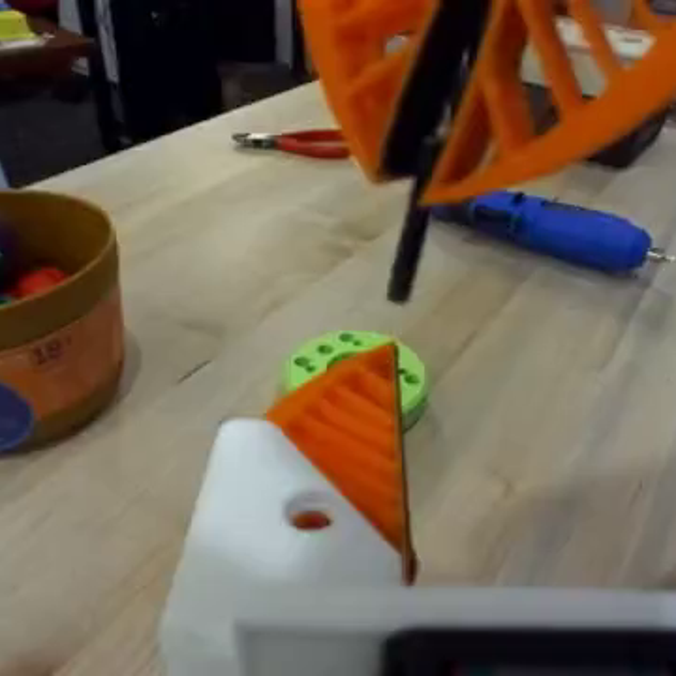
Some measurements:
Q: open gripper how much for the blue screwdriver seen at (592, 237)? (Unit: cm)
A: 4.2 cm
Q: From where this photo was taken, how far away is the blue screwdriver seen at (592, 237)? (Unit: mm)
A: 562 mm
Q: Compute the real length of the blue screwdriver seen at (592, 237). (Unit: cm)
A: 19.9 cm
